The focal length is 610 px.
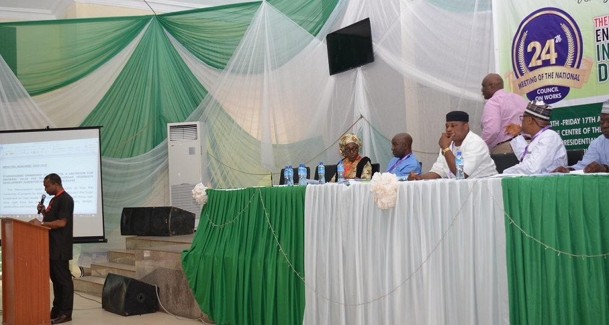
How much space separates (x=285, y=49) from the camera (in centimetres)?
697

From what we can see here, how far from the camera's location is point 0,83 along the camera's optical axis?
24.7 feet

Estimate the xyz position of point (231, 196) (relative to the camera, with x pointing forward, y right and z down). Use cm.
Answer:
(484, -58, 27)

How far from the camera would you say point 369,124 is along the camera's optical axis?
637 cm

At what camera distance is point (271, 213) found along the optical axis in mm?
4344

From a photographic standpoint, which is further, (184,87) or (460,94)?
(184,87)

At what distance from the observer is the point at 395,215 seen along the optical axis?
3340 mm

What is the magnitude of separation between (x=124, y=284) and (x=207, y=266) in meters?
1.47

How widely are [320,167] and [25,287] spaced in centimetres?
280

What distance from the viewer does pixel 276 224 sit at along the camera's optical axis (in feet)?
14.0

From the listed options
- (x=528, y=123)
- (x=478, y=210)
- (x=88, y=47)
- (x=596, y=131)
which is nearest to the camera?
(x=478, y=210)

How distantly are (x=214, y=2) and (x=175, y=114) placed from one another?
101 inches

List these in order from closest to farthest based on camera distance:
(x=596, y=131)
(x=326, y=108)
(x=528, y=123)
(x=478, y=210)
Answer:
1. (x=478, y=210)
2. (x=528, y=123)
3. (x=596, y=131)
4. (x=326, y=108)

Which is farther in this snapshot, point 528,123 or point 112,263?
point 112,263

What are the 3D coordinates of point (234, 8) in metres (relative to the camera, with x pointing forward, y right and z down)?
(7.56, -0.87, -1.92)

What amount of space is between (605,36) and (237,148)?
175 inches

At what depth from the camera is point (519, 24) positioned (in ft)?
16.4

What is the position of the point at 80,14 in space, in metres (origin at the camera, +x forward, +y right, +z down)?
(9.22, -3.40, -2.24)

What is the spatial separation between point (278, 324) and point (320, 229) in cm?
78

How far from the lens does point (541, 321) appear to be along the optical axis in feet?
8.90

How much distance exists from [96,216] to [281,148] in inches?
104

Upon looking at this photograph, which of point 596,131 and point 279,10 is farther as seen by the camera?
point 279,10

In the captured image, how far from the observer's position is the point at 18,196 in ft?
25.3
